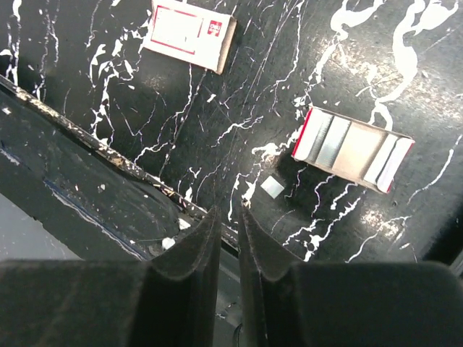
The distance separating the small red-bordered box at pixel (192, 34) from the fingertips is 14.2 cm.
